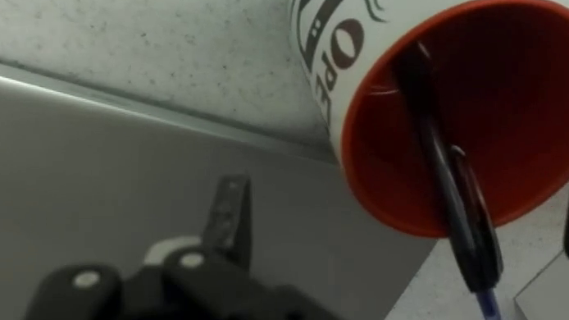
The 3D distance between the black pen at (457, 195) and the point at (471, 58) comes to three inches.
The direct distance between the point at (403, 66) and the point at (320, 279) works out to six inches.
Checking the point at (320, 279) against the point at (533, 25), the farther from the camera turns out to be the point at (320, 279).
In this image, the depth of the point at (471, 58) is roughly nine inches.
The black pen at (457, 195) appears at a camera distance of eight inches.
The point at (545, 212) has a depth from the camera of thirteen inches.
